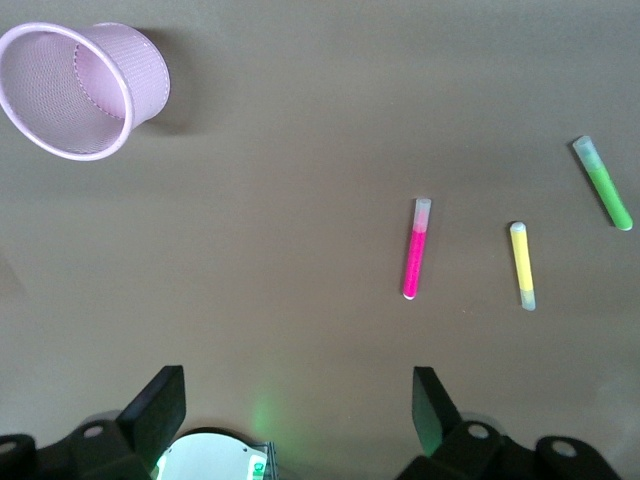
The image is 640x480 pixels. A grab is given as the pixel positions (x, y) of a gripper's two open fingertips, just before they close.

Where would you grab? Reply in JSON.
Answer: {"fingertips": [[398, 250], [430, 250]]}

